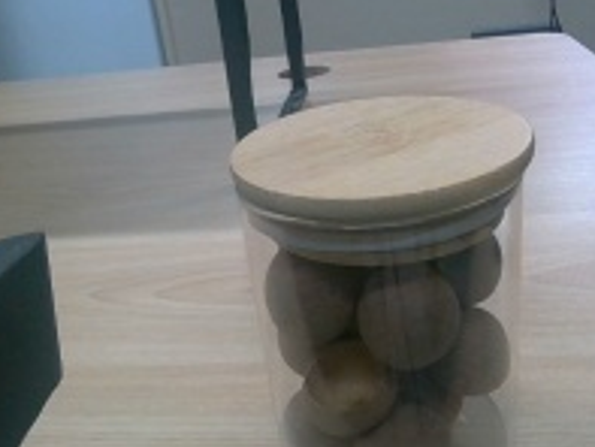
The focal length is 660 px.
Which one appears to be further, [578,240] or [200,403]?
[578,240]

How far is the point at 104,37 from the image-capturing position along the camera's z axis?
5.949ft

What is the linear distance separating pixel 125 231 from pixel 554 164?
8.62 inches

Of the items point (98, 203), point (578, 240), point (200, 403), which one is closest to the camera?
point (200, 403)

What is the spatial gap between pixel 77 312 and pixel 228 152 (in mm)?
176

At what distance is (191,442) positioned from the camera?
0.599 ft

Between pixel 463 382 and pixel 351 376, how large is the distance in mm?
25

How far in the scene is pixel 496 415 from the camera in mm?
156

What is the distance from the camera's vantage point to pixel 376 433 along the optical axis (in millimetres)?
148

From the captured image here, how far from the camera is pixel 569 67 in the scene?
1.679 feet

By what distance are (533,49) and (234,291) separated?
1.483 ft

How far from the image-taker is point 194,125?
47.0 cm

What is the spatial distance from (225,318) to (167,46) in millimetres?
1718

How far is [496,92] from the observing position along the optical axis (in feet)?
1.518

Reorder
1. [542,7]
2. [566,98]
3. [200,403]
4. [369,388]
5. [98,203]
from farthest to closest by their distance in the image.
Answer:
[542,7]
[566,98]
[98,203]
[200,403]
[369,388]

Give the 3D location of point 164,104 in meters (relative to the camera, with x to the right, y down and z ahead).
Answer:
(-0.110, -0.099, 0.545)

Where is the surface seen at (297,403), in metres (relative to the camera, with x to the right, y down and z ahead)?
(0.000, 0.042, 0.156)

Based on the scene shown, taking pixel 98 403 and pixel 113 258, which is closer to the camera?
pixel 98 403

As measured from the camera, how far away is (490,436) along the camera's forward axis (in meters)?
0.156

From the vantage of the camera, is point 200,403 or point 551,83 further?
point 551,83

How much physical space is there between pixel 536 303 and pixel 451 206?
0.368ft

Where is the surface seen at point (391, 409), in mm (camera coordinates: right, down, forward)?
(21, 41, 146)

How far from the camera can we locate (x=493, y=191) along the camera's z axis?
0.135 m
